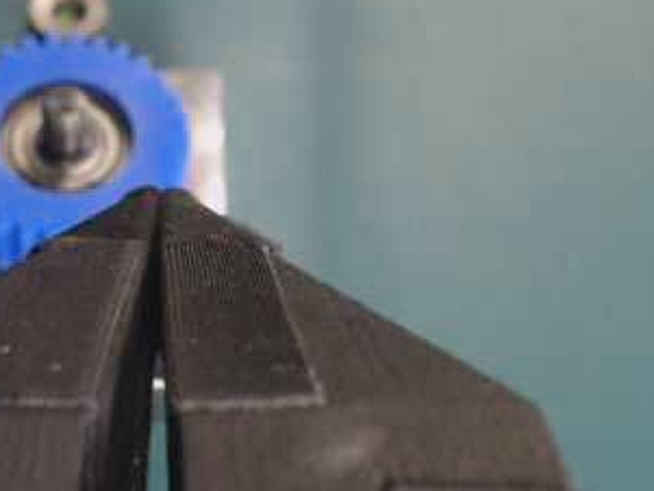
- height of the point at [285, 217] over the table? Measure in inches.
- 0.0 in
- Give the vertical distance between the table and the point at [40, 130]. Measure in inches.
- 2.9 in
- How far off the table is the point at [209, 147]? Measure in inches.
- 0.8 in
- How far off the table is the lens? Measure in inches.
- 14.3 in
